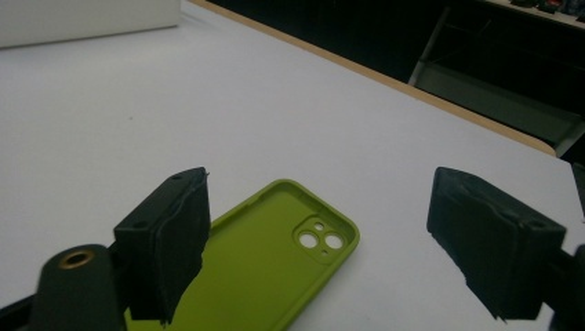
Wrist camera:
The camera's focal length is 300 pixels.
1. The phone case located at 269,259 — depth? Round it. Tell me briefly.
I'd estimate 18 centimetres.
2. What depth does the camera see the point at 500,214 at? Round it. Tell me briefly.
Depth: 7 centimetres.
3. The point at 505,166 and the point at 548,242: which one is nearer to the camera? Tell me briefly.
The point at 548,242, it seems.
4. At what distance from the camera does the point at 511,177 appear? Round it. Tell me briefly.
The depth is 31 centimetres.
